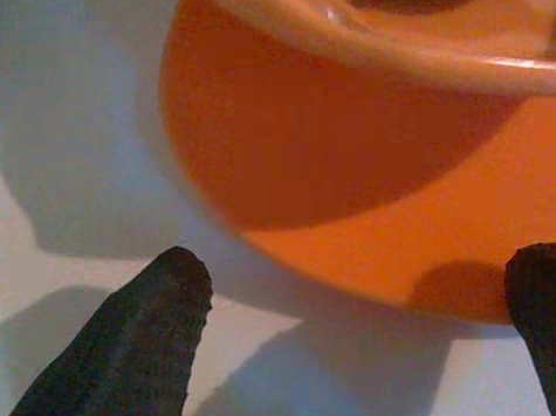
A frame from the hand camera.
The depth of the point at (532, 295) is 86 millimeters.
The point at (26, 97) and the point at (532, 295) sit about 159 millimeters from each other.
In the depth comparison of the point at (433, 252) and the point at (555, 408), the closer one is the point at (555, 408).
